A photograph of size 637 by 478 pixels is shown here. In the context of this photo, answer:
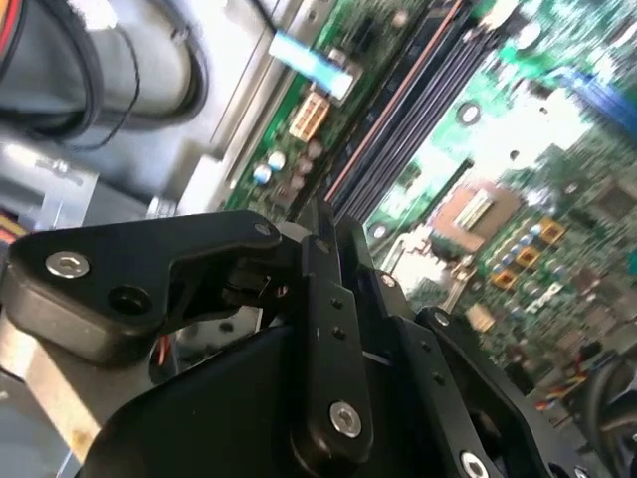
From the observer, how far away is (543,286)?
24.5cm

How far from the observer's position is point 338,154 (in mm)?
185

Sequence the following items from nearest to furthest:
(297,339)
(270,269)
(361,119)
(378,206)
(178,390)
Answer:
1. (178,390)
2. (297,339)
3. (270,269)
4. (361,119)
5. (378,206)

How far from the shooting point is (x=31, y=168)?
14.9 cm

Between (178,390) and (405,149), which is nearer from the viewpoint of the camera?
(178,390)

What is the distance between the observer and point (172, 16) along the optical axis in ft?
0.539

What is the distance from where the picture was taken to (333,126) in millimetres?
184

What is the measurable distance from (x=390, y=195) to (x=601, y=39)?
0.381ft

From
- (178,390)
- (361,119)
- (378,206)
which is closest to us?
(178,390)

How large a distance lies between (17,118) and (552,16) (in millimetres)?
237

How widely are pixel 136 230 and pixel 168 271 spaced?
0.55 inches

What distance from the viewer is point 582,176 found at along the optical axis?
0.683 feet

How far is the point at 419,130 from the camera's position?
0.187m

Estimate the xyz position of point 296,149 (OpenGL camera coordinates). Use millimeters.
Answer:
(-10, 43, -191)

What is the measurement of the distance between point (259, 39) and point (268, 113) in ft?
0.108

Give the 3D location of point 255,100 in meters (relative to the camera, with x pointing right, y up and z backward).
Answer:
(-0.030, 0.067, -0.191)

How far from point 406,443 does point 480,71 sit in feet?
0.550

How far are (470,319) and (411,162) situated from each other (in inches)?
4.46

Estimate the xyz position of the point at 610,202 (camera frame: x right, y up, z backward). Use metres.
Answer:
(0.162, 0.020, -0.215)

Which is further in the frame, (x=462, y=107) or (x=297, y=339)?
(x=462, y=107)

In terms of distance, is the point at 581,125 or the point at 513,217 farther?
the point at 513,217

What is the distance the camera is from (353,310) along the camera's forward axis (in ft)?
0.306

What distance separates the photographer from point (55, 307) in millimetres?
60
